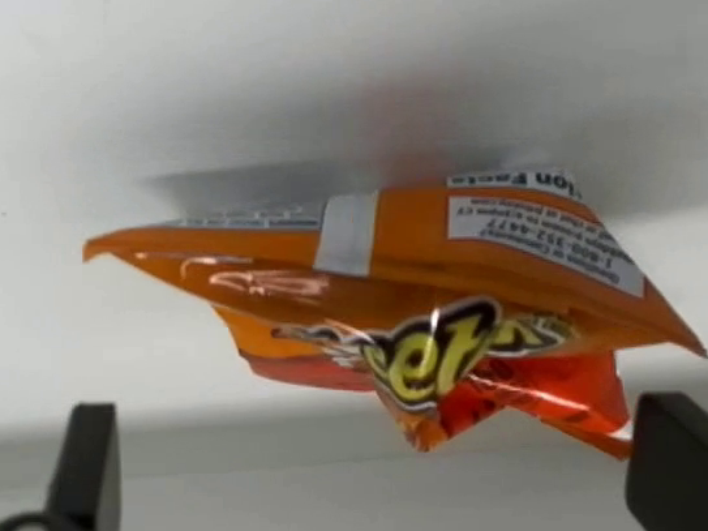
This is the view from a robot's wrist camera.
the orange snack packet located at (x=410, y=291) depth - 19.7 centimeters
